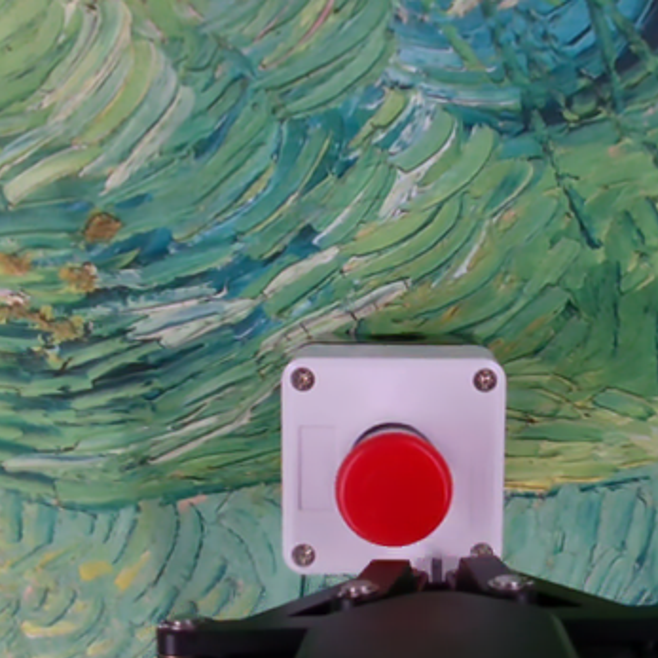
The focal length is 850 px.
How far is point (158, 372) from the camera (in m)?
0.283
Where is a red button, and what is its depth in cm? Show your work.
Pixel: (391, 482)
Endpoints: (353, 529), (433, 449)
Size in pixels = √((433 − 353)² + (529 − 449)²) = 113 px
True size ≈ 2.9 cm
Distance from the camera = focal length × true size ÷ size in pixels = 850 × 2.9 ÷ 113 = 21.8 cm
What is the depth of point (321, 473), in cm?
23.7
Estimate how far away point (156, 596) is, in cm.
29.3
